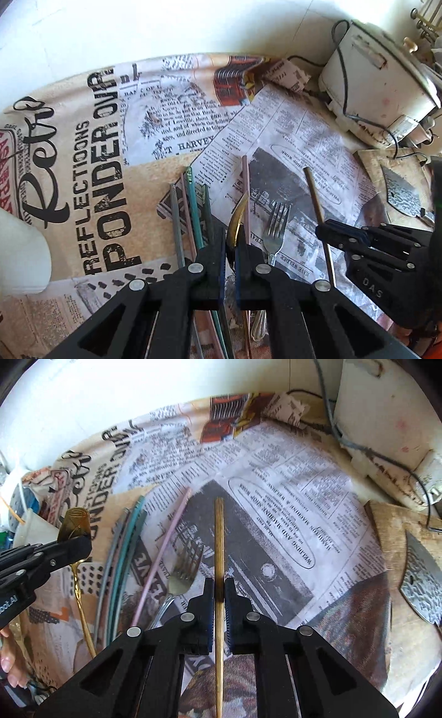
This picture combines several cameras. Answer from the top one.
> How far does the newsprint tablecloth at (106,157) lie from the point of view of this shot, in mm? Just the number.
208
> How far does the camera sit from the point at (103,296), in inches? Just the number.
6
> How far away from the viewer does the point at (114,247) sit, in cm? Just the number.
17
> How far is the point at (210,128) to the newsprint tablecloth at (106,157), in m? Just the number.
0.14
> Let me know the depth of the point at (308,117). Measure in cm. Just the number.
32
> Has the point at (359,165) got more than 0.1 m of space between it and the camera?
yes
